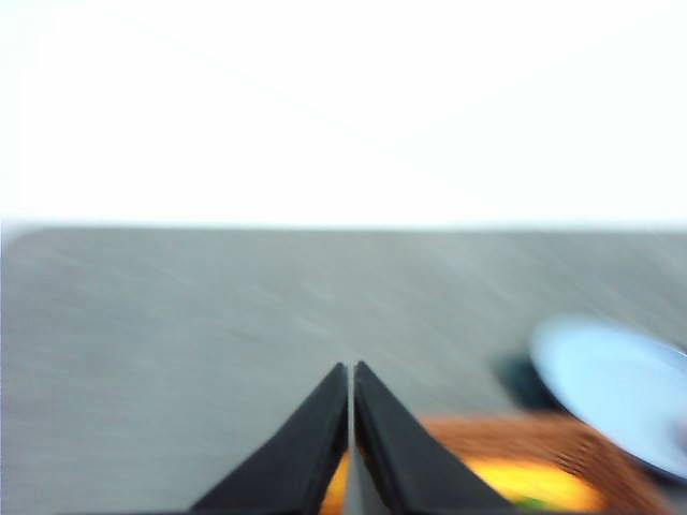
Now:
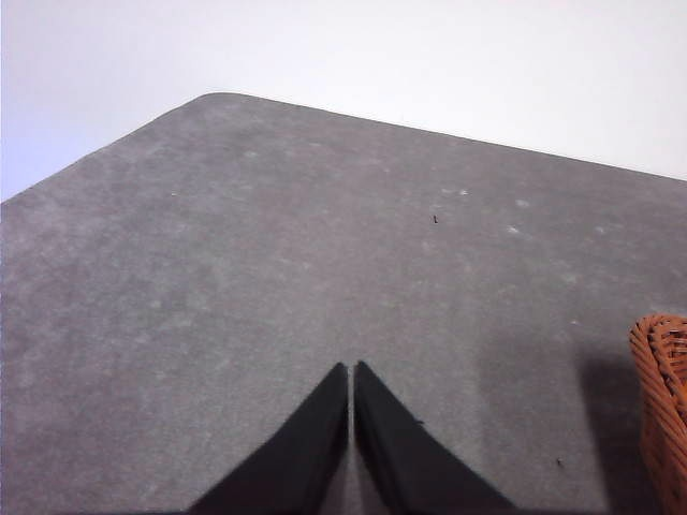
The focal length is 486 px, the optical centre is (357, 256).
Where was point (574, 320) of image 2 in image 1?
hidden
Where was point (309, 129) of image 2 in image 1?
[111, 252]
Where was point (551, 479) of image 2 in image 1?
out of view
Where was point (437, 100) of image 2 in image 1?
[232, 197]
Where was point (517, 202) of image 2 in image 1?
[312, 290]
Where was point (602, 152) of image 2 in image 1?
[381, 215]
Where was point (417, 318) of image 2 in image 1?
[224, 455]
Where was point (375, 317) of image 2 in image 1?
[186, 467]
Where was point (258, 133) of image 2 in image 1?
[56, 274]
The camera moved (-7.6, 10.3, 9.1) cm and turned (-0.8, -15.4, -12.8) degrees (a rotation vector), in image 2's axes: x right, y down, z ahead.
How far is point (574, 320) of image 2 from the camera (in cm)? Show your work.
Same point in image 1: hidden, so can't triangulate
Depth by eye: about 37.6 cm
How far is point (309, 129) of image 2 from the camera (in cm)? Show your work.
Same point in image 1: (111, 252)
Lens distortion: small
Without the rotation = (111, 252) rotated by (0.8, 15.4, 12.8) degrees = (264, 210)
Parallax in y = 210 - 129 = 81 px
Pixels from centre = 210 - 256 = -46 px
Depth = (focal length * move down - pixels from centre * move ahead) / parallax = (486 * 10.3 - (-46) * 9.1) / 81 = (5005.8 - (-418.6)) / 81 = 5424.4 / 81 = 67.0 cm
